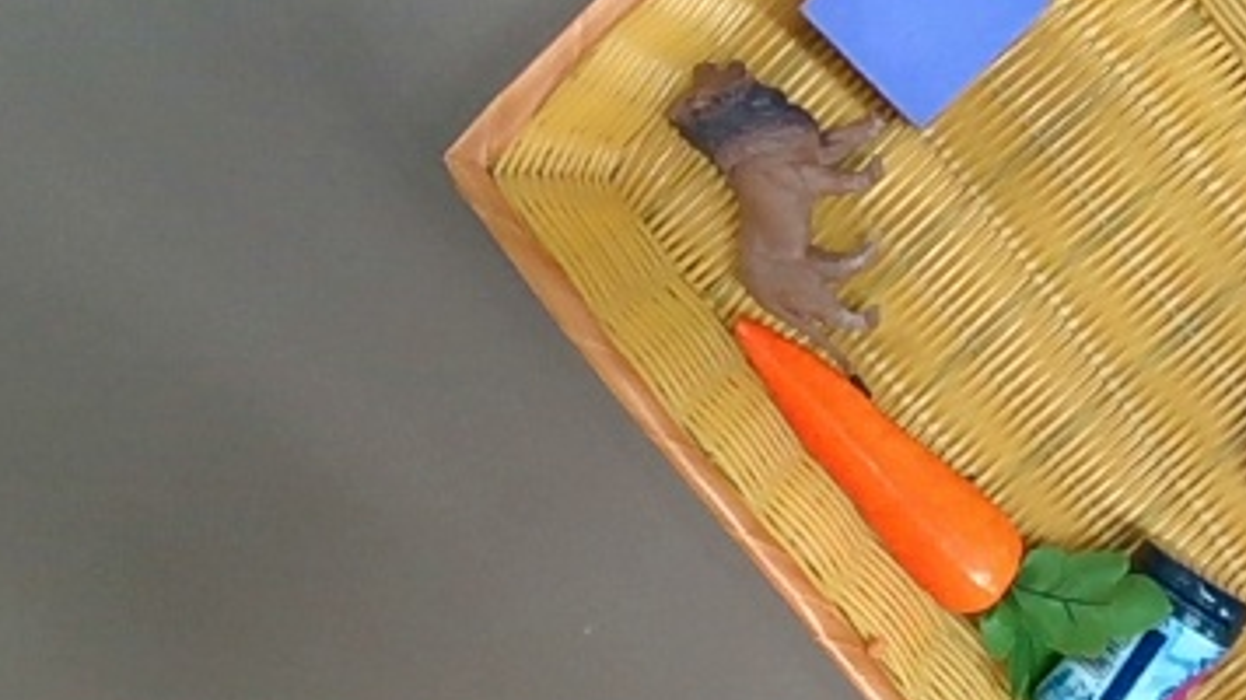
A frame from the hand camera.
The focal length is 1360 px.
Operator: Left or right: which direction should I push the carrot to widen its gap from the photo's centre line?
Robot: right
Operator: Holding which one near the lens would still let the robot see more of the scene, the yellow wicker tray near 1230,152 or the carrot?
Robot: the carrot
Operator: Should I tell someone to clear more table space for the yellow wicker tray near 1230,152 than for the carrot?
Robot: yes
